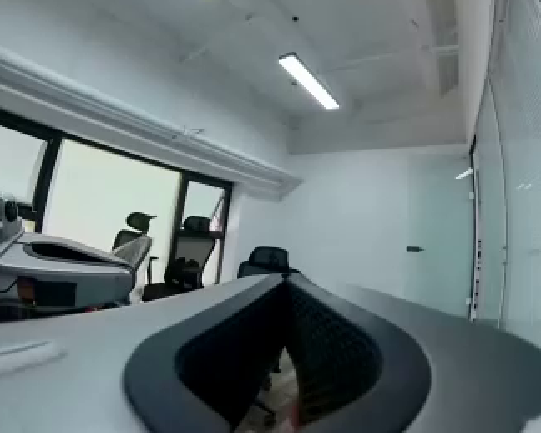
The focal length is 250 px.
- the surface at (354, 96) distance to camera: 3.4 m
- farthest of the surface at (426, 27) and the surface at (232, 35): the surface at (232, 35)
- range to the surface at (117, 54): 2.0 m
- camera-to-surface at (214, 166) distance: 3.1 m
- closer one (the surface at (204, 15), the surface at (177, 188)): the surface at (204, 15)
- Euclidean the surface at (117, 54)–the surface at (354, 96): 3.2 m
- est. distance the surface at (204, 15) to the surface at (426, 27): 2.3 m
